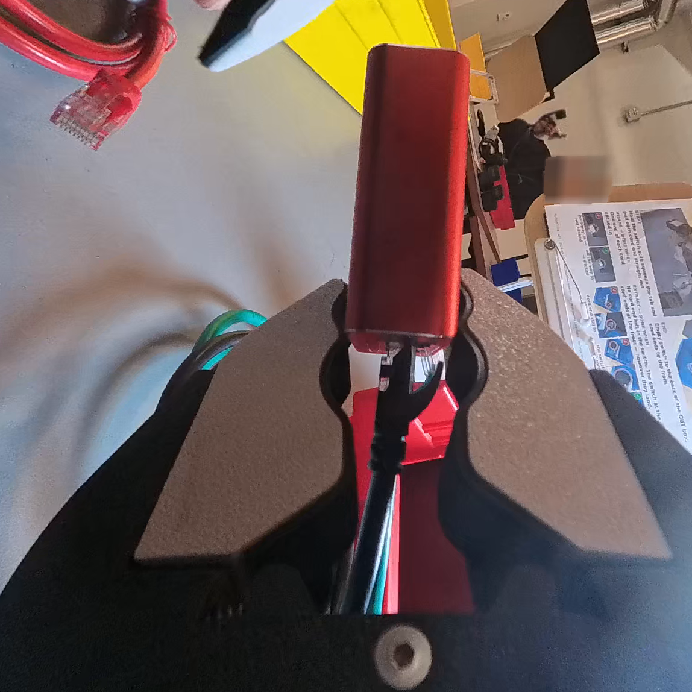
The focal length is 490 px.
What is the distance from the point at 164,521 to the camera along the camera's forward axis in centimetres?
7.2

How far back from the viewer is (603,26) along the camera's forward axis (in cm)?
446.9

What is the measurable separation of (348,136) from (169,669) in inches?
17.73

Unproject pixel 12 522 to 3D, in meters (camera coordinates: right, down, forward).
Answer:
(-0.082, 0.044, 0.138)

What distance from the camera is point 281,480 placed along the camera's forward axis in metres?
0.076

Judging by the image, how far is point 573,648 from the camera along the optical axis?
0.050 meters

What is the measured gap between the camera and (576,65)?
5.709ft

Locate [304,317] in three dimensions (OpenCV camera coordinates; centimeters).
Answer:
(-0.8, -0.7, 11.1)

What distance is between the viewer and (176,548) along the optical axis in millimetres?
69

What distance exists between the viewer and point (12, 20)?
0.152 metres

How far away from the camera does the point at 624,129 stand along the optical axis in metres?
4.338

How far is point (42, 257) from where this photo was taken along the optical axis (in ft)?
0.508

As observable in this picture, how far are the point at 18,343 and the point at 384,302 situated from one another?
4.25 inches

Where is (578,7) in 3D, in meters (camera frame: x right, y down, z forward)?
(0.913, -1.320, 1.707)
